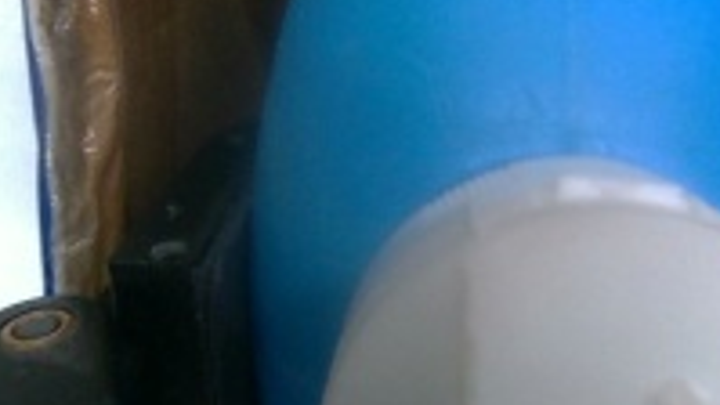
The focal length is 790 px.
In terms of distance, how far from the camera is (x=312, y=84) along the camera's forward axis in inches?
3.04

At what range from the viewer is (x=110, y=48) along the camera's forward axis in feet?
0.248

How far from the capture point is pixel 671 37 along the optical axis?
2.76 inches

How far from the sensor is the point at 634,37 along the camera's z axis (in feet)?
0.228

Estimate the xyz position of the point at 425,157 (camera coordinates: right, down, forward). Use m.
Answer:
(0.006, -0.004, 0.069)

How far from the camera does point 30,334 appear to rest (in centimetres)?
7.0

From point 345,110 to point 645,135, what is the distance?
0.028 meters

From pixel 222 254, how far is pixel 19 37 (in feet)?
0.630

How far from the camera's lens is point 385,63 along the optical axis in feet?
0.238

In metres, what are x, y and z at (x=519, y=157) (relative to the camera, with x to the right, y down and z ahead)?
(0.014, -0.004, 0.067)

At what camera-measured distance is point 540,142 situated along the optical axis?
6.7 cm

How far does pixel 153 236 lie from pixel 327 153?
17mm

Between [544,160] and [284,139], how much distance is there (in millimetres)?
27

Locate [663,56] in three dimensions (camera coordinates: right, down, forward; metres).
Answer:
(0.028, -0.014, 0.070)

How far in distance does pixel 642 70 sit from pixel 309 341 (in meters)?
0.040

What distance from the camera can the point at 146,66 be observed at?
87 mm

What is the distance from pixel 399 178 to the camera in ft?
0.230

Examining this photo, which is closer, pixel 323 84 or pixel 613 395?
pixel 613 395

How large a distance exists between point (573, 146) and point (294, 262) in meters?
0.029
